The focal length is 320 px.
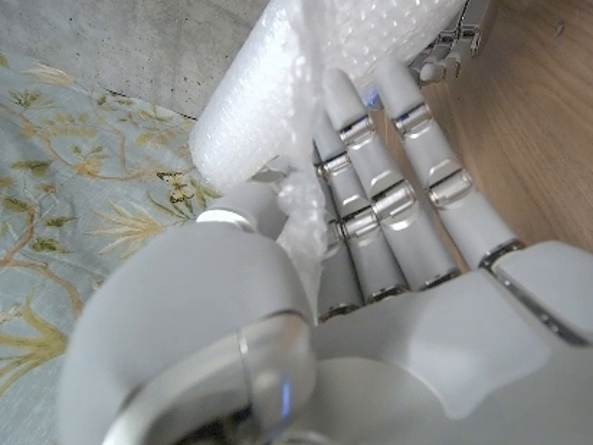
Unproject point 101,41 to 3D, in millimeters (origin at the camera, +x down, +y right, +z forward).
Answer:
(-410, -465, 871)

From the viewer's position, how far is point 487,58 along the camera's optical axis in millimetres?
359

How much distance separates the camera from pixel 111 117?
743 millimetres

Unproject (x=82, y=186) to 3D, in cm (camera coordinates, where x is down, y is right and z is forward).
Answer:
(-5.6, -34.7, 60.1)

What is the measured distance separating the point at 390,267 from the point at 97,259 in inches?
20.35

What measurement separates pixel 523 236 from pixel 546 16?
0.213 m

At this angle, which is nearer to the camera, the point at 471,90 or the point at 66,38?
the point at 471,90

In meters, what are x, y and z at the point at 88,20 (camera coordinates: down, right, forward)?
(-0.442, -0.482, 0.850)

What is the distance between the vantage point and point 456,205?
0.089m

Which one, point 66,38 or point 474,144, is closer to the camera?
point 474,144

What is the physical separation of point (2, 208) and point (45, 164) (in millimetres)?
110

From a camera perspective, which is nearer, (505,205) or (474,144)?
(505,205)

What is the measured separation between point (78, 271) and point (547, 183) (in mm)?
563

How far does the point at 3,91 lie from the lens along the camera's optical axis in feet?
2.307

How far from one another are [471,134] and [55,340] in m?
0.530

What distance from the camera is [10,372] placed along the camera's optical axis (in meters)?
0.393

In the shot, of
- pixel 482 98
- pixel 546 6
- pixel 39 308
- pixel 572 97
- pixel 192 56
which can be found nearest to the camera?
pixel 572 97

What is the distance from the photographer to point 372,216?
0.351 feet

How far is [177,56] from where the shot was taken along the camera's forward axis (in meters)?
0.861

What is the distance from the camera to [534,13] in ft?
0.963

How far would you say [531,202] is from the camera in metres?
0.232

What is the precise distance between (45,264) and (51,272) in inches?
0.59

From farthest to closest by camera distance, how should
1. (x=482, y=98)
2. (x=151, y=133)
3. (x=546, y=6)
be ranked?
(x=151, y=133)
(x=482, y=98)
(x=546, y=6)
